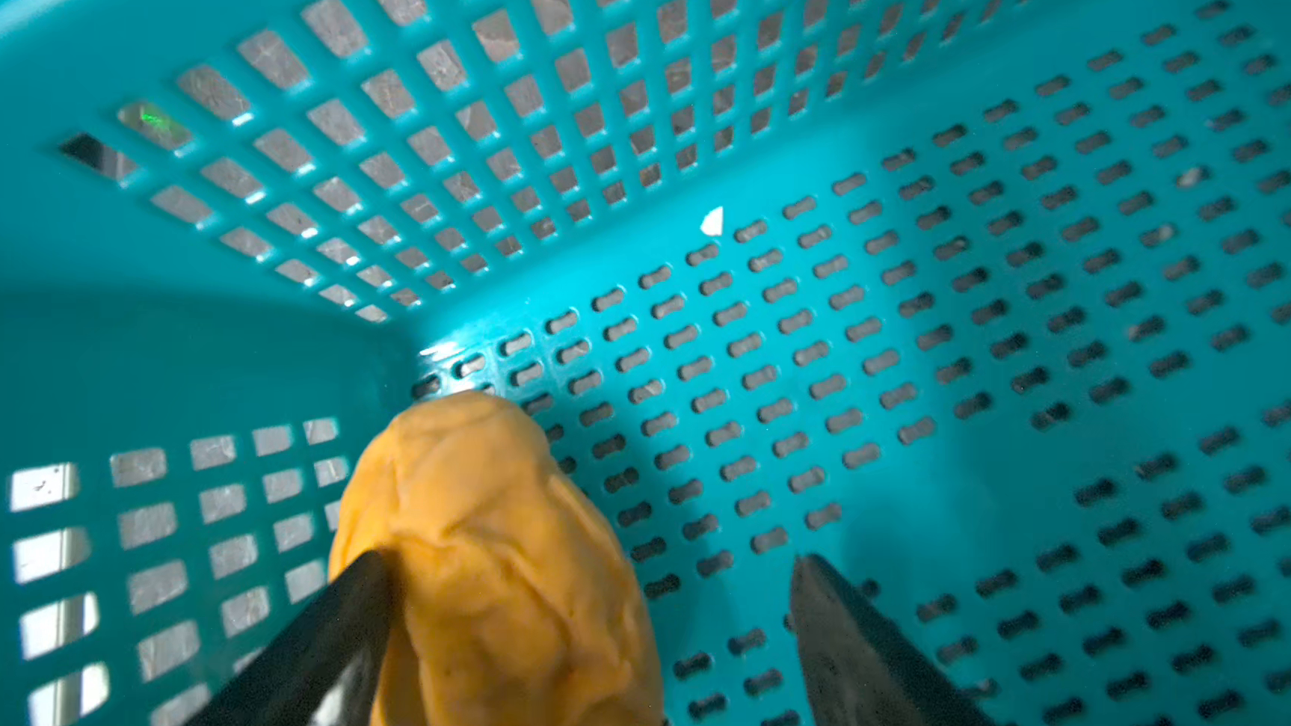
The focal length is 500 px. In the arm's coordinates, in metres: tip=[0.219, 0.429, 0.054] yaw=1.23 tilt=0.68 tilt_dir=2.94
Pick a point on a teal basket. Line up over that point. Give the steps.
Teal basket: pixel (823, 161)
Going straight down, the gripper lands at: (604, 575)
Error right in the picture ≈ 0.059 m
Error up in the picture ≈ 0.092 m
Picture right, in the arm's axes = (cos(yaw), sin(yaw)) = (cos(1.23), sin(1.23)) = (0.334, 0.942)
Picture up, in the arm's axes = (-sin(yaw), cos(yaw)) = (-0.942, 0.334)
Move = error right × picture right + error up × picture up = 0.059 × (0.334, 0.942) + 0.092 × (-0.942, 0.334) = (-0.067, 0.086) m
New position = tip + move = (0.219, 0.429) + (-0.067, 0.086) = (0.152, 0.515) m
Length of the move = √((-0.067)² + 0.086²) = 0.109 m
Lined up to begin with (within 0.02 m)? 0.109 ≥ 0.02, so no
